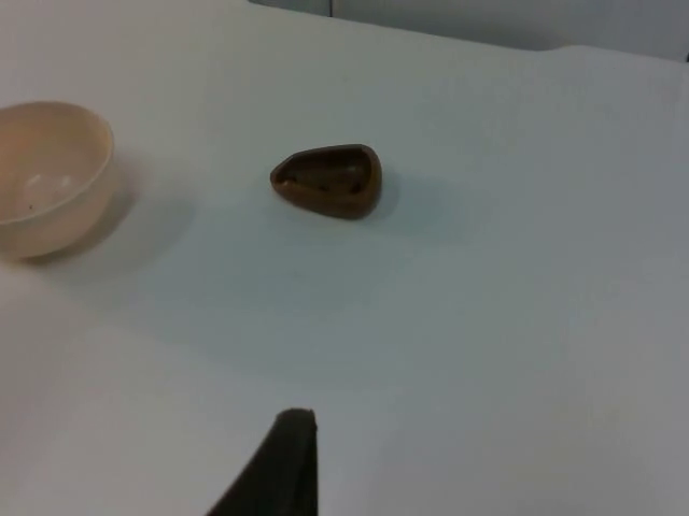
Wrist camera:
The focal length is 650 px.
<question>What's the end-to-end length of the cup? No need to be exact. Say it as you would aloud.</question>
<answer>Four inches.</answer>
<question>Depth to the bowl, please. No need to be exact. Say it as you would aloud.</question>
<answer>Twenty-three inches.</answer>
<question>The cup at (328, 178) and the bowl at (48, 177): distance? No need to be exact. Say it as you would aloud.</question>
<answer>Ten inches.</answer>
